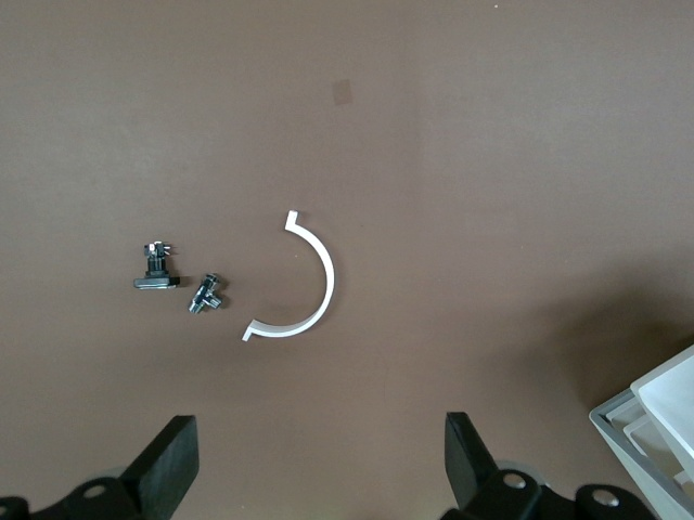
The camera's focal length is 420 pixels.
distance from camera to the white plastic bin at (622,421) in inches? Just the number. 22
